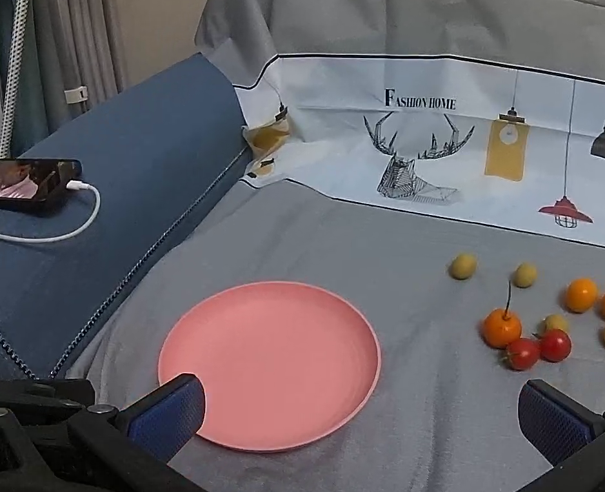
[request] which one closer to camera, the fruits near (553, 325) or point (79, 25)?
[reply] The fruits near (553, 325), I think.
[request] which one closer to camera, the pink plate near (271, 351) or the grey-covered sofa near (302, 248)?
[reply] The pink plate, I think.
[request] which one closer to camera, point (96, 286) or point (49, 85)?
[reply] Point (96, 286), I think.
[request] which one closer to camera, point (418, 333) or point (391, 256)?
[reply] Point (418, 333), I think.
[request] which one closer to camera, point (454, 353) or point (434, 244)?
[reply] Point (454, 353), I think.
